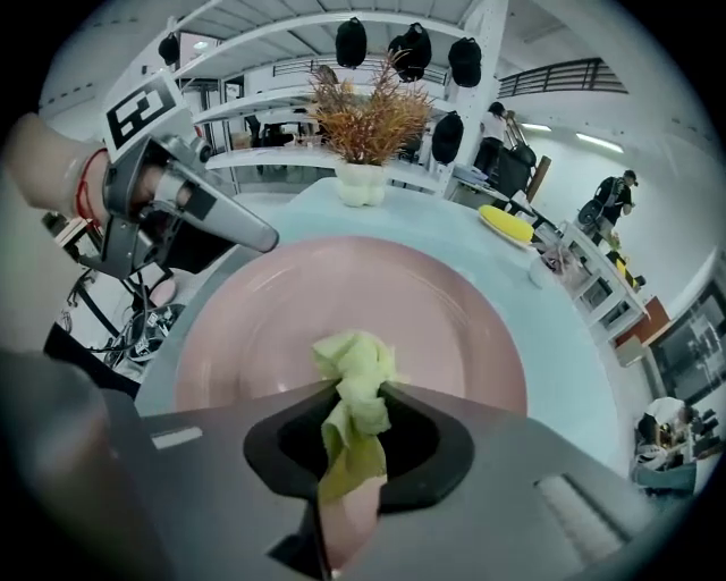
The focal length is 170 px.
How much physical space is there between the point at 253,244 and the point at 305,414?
128mm

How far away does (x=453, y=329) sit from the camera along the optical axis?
0.152 metres

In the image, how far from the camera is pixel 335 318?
0.491ft

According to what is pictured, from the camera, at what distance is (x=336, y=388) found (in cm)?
8.9

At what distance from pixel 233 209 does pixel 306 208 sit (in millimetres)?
224

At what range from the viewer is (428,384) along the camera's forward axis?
0.122 m

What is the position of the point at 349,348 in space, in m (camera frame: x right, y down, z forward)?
(-0.008, 0.037, 0.110)

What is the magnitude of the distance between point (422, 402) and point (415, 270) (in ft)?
0.455

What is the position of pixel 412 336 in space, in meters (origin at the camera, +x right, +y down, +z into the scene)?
(0.044, 0.039, 0.147)

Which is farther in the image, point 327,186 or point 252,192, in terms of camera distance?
point 252,192

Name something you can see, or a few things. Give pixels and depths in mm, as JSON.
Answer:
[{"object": "white vase", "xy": [364, 183], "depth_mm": 289}, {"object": "plate", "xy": [340, 295], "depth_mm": 164}, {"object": "cloth", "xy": [357, 390], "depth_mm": 85}]

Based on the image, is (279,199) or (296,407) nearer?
(296,407)

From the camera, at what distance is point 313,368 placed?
0.397 feet

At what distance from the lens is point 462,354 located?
137 millimetres

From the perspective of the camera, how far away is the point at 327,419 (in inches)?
2.92

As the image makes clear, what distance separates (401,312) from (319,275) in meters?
0.089

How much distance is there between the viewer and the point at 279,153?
892mm
